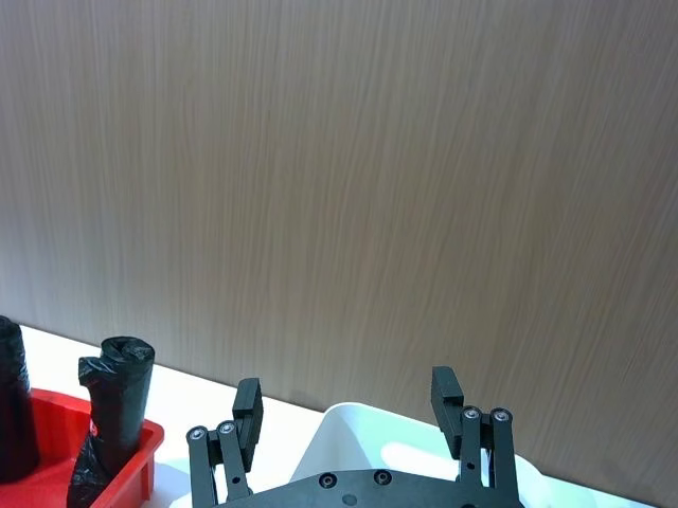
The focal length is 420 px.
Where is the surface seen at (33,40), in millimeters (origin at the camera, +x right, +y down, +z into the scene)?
(-352, -248, 480)

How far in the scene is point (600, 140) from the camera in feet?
1.23

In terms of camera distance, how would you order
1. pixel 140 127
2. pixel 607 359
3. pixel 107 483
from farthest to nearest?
1. pixel 140 127
2. pixel 607 359
3. pixel 107 483

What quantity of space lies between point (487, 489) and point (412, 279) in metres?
0.35

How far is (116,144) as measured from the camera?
0.50 m

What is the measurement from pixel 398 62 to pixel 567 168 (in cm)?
18.7

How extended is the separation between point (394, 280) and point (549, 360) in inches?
7.40

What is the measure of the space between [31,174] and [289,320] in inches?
15.34

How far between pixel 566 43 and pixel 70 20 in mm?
512

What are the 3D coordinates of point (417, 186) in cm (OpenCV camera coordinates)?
(8.3, -6.9, 42.6)

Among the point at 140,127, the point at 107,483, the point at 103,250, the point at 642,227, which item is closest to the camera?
the point at 107,483

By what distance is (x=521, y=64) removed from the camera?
0.37 meters

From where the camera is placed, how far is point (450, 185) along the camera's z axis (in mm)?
418

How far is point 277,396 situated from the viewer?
557 millimetres

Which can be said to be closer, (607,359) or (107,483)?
(107,483)

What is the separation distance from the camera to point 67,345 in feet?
1.98

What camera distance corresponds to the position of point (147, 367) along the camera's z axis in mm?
344

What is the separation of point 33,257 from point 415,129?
55.1 centimetres

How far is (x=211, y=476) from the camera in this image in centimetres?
12.0

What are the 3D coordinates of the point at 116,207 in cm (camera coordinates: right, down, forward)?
(-28.0, -5.9, 52.5)

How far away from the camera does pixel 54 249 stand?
1.871 ft

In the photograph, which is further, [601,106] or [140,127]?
[140,127]

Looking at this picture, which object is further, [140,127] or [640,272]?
[140,127]
